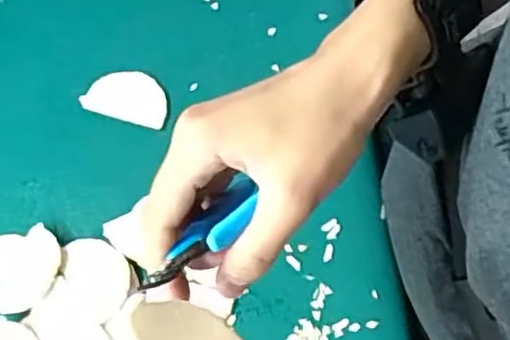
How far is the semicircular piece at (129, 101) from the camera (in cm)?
54.4
